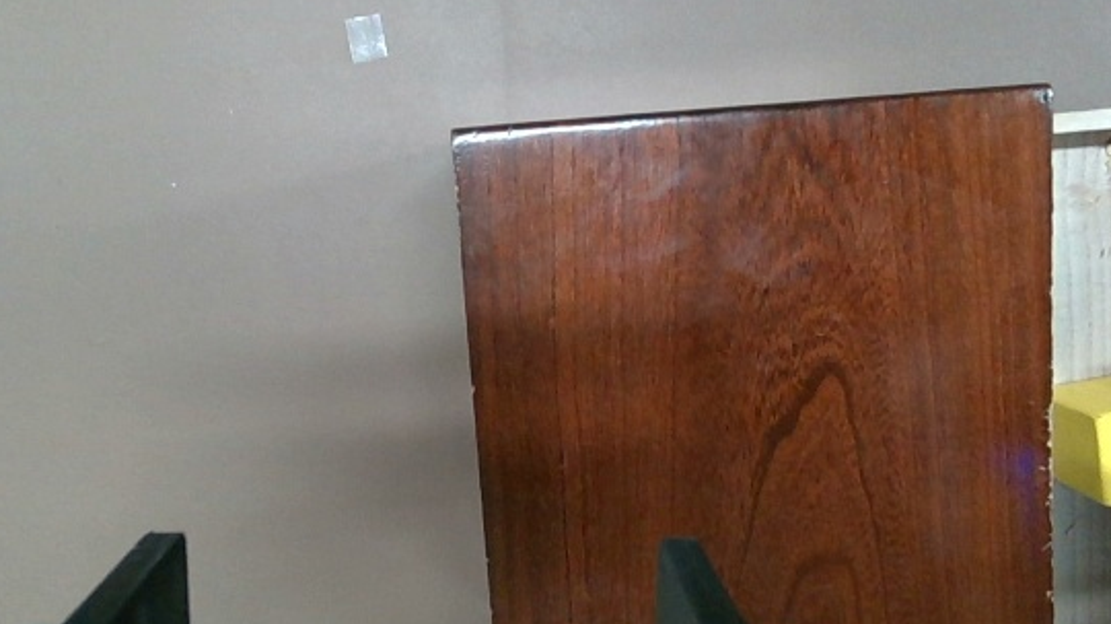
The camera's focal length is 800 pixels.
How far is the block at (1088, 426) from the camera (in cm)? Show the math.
Physical size ≈ 6.4 cm
Edges: (1088, 379), (1088, 497)
Apparent size = 497 - 379 = 118 px
Distance = focal length × physical size / apparent size = 800 × 6.4 / 118 = 43.4 cm
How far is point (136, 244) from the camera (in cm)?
55.6
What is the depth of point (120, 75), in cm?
54.4
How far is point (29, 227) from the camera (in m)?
0.555
